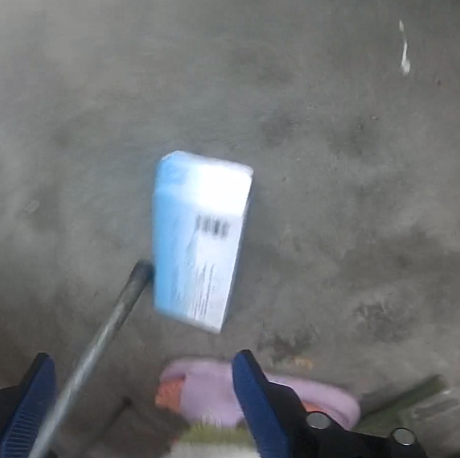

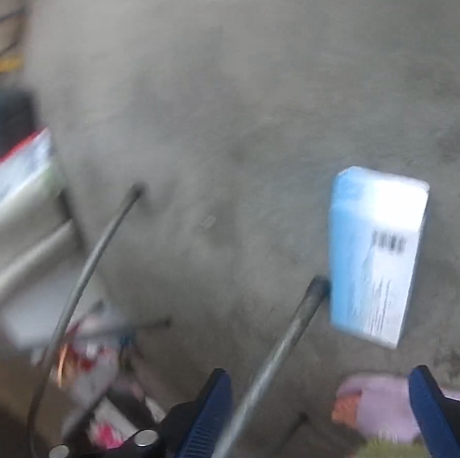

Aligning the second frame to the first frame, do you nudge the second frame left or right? Left.
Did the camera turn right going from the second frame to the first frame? Yes.
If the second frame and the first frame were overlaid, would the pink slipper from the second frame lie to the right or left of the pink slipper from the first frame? Right.
